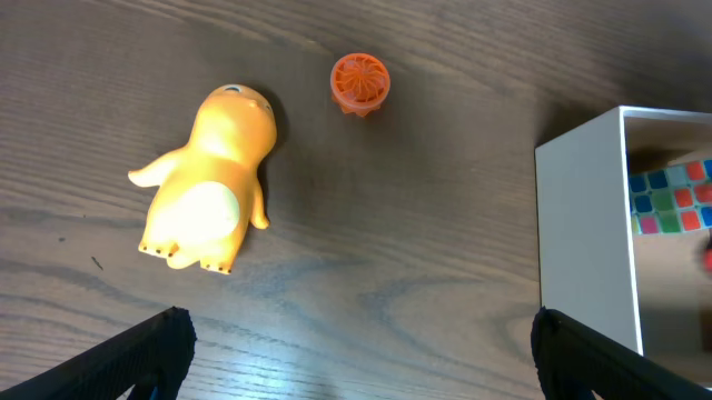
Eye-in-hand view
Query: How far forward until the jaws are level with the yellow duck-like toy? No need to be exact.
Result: 14 centimeters
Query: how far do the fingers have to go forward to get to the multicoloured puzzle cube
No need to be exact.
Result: 20 centimeters
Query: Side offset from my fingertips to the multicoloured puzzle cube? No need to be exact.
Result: 26 centimeters right
